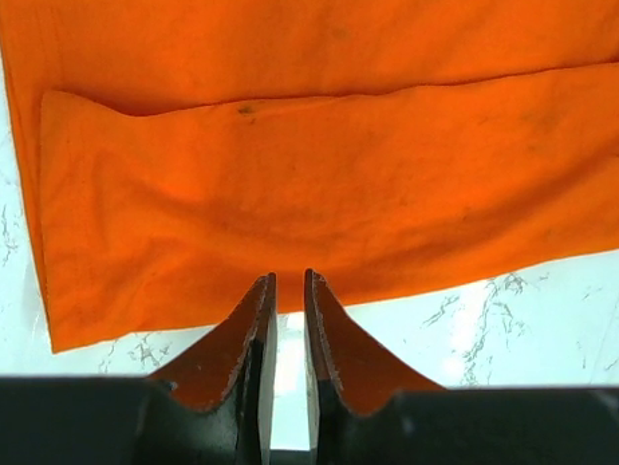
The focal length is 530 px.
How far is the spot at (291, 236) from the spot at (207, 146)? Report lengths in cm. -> Estimated: 6.7 cm.
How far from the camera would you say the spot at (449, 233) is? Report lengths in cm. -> 31.1 cm or so.
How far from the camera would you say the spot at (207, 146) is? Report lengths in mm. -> That's 267 mm.
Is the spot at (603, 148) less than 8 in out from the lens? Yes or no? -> no
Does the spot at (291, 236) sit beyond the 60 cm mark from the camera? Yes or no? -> no
